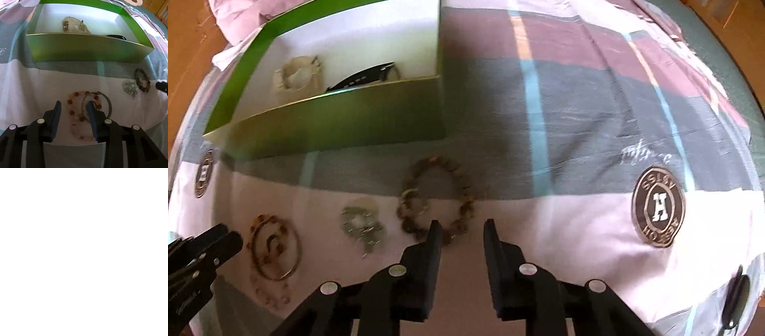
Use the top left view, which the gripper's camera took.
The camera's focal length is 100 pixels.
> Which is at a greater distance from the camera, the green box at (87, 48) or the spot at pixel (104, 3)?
The spot at pixel (104, 3)
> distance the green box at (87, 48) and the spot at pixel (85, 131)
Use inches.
5.6 in
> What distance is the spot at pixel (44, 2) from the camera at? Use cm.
19.1 cm
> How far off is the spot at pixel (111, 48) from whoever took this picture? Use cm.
16.8 cm
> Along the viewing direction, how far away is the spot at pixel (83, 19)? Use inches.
10.2 in
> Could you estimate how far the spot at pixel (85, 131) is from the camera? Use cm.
14.8 cm
